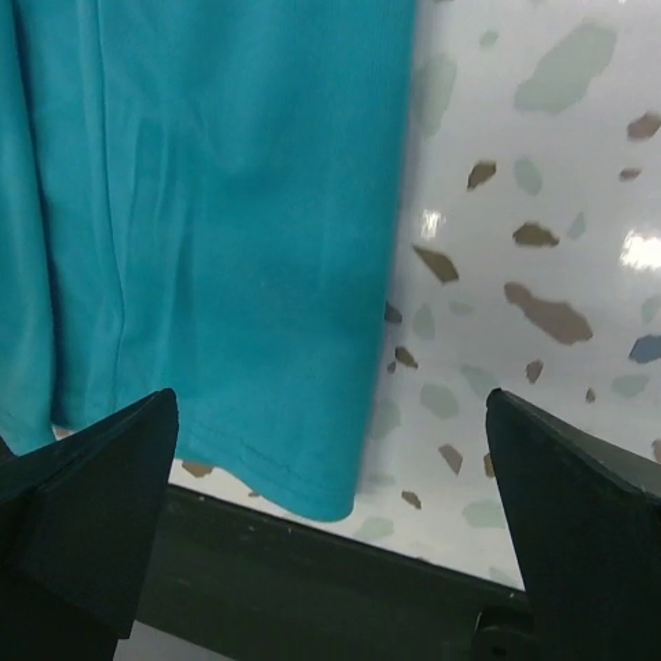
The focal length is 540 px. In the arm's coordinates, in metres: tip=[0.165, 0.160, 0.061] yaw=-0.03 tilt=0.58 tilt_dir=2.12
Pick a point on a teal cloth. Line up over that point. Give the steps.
Teal cloth: pixel (142, 192)
Going straight down, the gripper lands at: (378, 338)
Offset right in the image ≈ -0.090 m
Offset up in the image ≈ 0.047 m
Image right, in the arm's axes = (cos(yaw), sin(yaw)) = (cos(-0.03), sin(-0.03)) = (1.000, -0.030)
Image up, in the arm's axes = (-sin(yaw), cos(yaw)) = (0.030, 1.000)
Move = offset right × image right + offset up × image up = -0.090 × (1.000, -0.030) + 0.047 × (0.030, 1.000) = (-0.089, 0.050) m
Goal = tip + move = (0.165, 0.160) + (-0.089, 0.050) = (0.076, 0.210) m
Length of the move = √((-0.089)² + 0.050²) = 0.102 m
Already lined up (within 0.02 m)? 0.102 ≥ 0.02, so no
